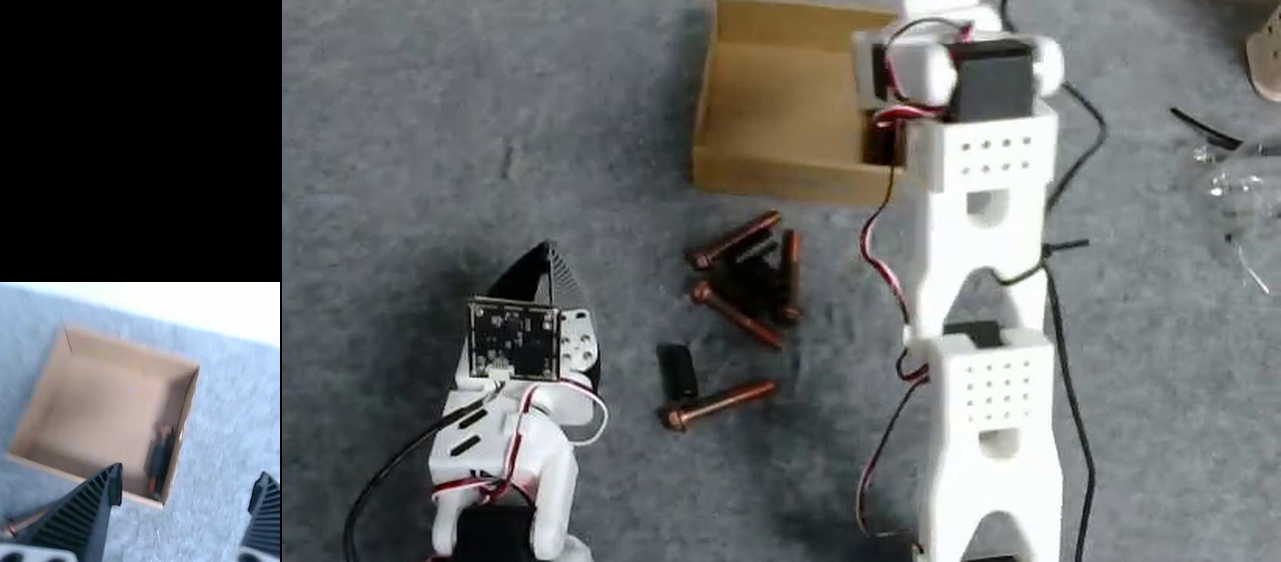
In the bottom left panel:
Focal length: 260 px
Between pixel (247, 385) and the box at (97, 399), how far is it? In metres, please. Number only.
0.182
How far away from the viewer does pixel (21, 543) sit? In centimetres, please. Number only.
7.5
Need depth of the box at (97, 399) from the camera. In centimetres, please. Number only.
30.7
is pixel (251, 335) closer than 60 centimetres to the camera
Yes
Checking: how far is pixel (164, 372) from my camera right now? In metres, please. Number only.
0.301
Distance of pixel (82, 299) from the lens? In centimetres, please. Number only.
34.7
